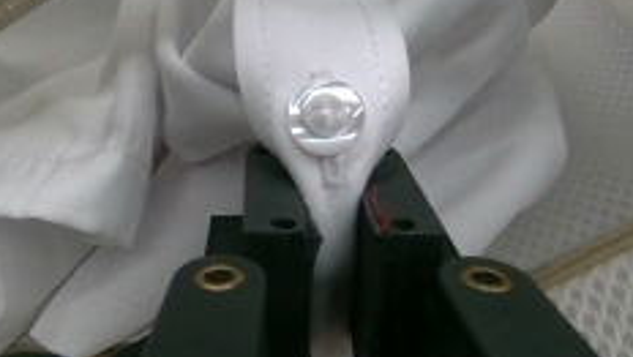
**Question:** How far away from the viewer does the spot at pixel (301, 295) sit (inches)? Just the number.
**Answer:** 3.1

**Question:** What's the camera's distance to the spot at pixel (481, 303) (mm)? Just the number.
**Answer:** 70

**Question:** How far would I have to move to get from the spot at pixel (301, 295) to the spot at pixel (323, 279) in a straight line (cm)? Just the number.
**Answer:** 1.0

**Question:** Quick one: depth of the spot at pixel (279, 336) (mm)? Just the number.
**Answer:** 80

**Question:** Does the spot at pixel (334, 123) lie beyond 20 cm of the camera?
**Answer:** no

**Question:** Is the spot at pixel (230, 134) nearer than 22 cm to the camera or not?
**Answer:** yes

